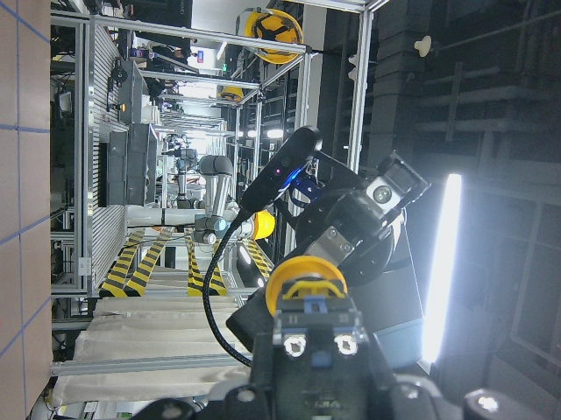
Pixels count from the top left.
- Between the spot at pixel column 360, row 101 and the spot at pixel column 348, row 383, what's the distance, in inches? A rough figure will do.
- Around 53 in.
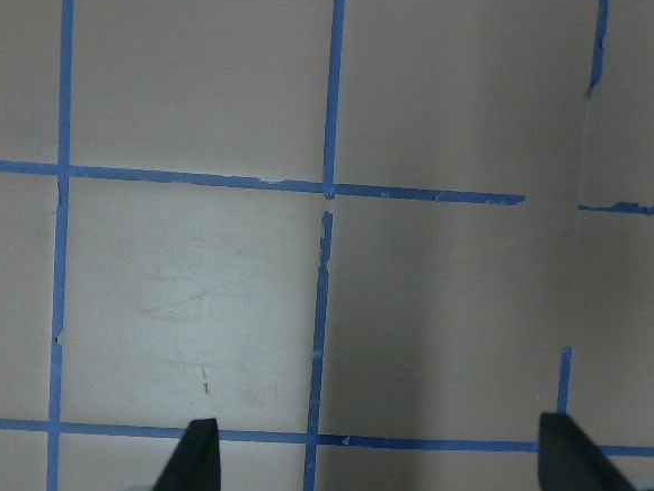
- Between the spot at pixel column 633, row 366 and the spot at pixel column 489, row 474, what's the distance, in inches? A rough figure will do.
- Around 7 in.
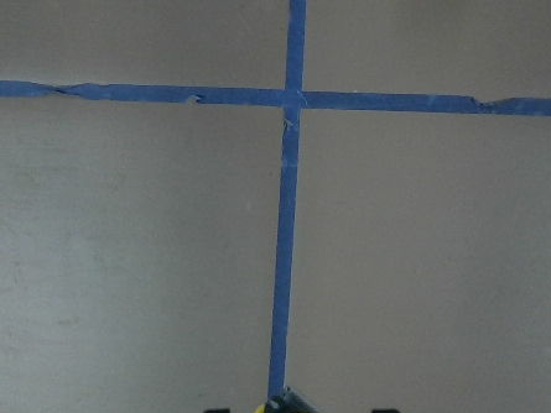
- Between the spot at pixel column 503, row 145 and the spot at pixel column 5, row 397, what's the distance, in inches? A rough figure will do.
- Around 14 in.
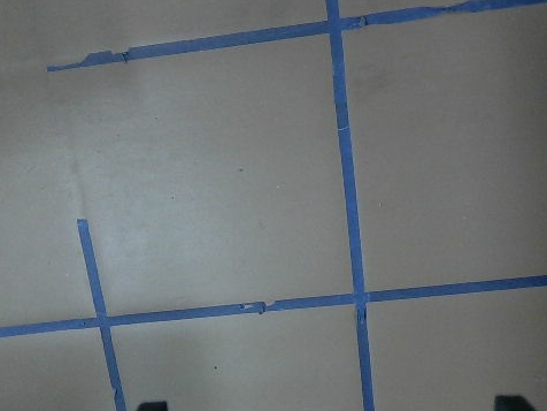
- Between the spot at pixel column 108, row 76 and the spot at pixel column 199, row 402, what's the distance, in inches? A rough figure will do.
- Around 13 in.
